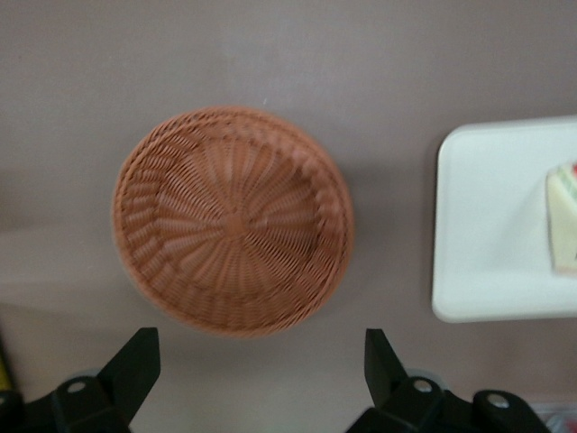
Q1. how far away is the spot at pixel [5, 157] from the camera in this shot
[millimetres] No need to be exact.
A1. Maybe 461 millimeters.

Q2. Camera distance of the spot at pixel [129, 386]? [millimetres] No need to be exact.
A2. It's about 121 millimeters away.

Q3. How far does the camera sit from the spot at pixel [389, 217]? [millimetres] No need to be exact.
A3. The camera is 466 millimeters from the spot at pixel [389, 217].

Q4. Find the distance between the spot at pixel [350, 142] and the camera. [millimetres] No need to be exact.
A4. 439 millimeters or so.

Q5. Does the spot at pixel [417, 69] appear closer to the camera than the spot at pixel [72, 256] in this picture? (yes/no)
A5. yes

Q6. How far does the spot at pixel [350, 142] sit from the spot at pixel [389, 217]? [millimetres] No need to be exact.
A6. About 113 millimeters.

